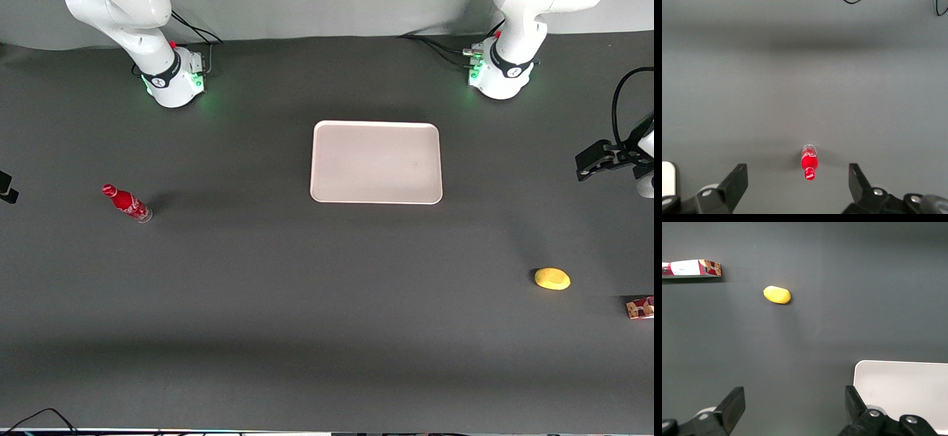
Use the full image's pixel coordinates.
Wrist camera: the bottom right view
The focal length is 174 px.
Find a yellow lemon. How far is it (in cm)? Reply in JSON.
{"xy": [776, 294], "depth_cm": 53.7}
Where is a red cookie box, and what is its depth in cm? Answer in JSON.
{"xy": [692, 267], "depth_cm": 48.3}
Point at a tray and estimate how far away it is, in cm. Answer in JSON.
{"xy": [903, 387], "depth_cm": 61.1}
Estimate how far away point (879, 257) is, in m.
0.538
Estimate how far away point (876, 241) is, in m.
0.529
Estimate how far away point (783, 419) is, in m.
0.654
